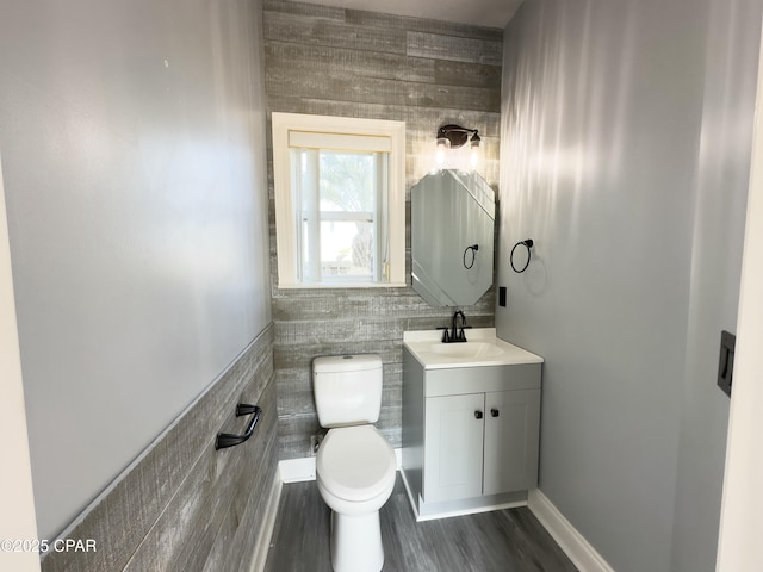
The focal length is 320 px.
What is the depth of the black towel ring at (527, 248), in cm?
174.5
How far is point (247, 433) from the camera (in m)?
0.943
